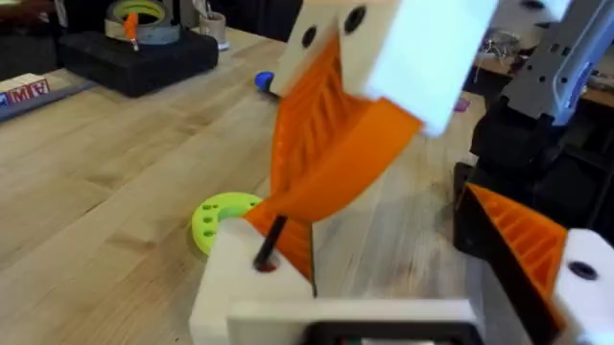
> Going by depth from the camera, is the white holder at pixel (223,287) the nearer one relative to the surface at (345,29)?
no
